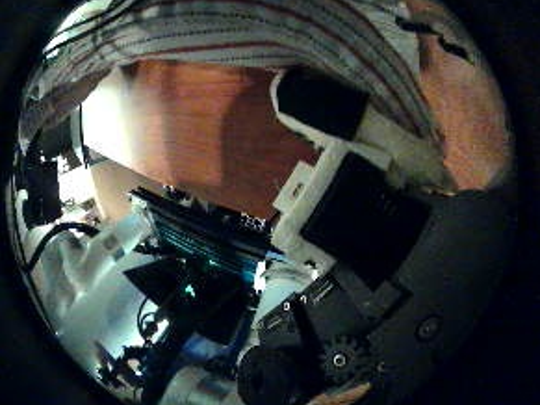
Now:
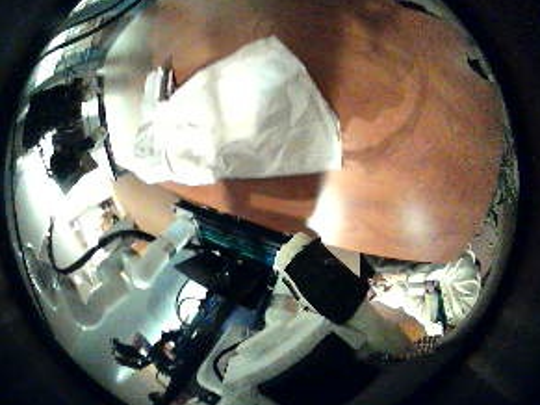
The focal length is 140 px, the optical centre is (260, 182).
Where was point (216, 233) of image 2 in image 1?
[176, 232]
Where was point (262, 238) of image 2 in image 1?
[234, 241]
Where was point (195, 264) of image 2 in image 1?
[152, 272]
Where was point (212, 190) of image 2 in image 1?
[155, 147]
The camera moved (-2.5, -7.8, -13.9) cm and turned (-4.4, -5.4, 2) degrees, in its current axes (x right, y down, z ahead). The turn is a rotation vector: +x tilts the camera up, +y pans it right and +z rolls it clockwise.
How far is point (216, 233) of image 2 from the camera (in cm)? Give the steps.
Match in image 1: (176, 232)
Lens distortion: too large to triangulate
Depth ~ 49.9 cm
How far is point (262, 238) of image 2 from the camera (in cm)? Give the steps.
Match in image 1: (234, 241)
Lens distortion: small
Without the rotation = (234, 241) rotated by (4.4, 5.4, -2) degrees = (250, 229)
Parallax in x = 250 - 262 = -12 px
Pixels from centre = 250 - 260 = -10 px
Depth = (focal length * move right - pixels from centre * move ahead) / parallax = (140 * (-2.5) - (-10) * (-13.9)) / (-12) = (-350 - 139) / (-12) = -489 / (-12) = 40.8 cm
